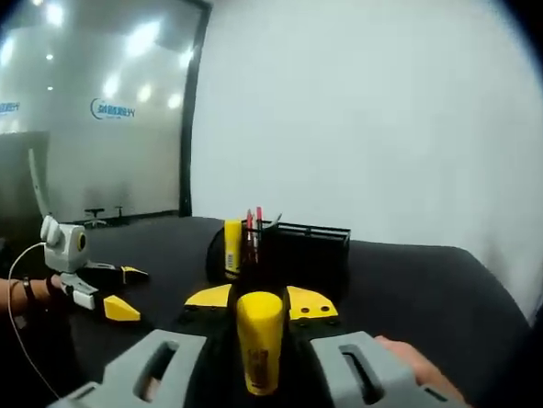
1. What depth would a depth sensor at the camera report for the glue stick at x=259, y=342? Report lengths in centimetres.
The camera is 9.9 centimetres from the glue stick at x=259, y=342.
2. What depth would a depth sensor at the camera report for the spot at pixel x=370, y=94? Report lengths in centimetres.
The camera is 49.8 centimetres from the spot at pixel x=370, y=94.
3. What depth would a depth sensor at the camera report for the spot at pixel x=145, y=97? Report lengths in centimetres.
The camera is 71.9 centimetres from the spot at pixel x=145, y=97.
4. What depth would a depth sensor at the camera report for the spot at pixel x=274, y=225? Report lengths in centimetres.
The camera is 39.2 centimetres from the spot at pixel x=274, y=225.
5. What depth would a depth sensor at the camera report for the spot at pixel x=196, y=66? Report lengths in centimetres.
The camera is 90.0 centimetres from the spot at pixel x=196, y=66.
